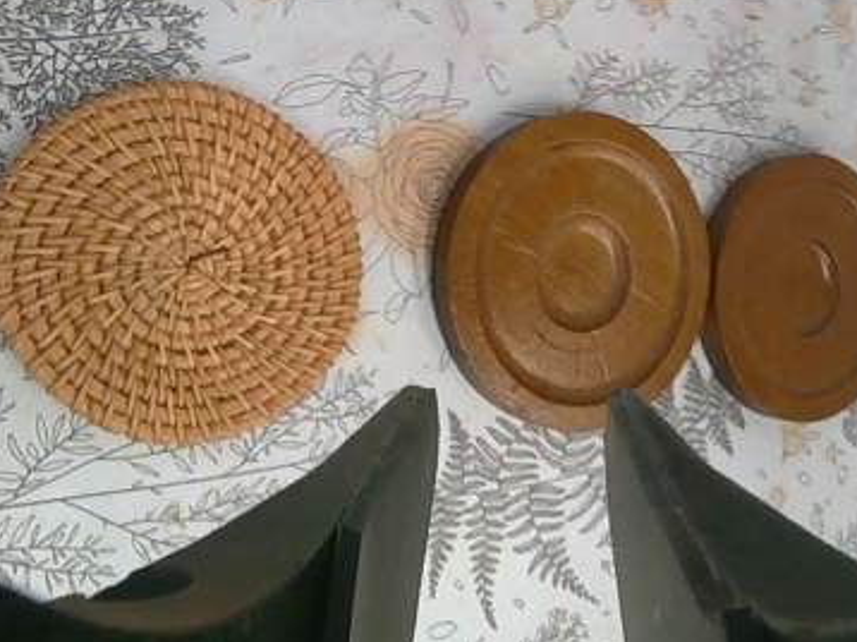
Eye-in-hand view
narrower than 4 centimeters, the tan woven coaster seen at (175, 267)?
no
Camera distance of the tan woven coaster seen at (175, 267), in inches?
9.9
